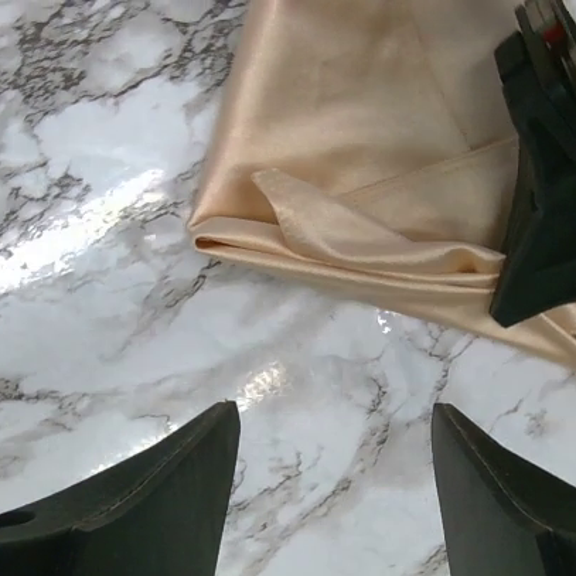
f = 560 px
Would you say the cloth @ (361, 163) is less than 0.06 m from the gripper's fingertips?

no

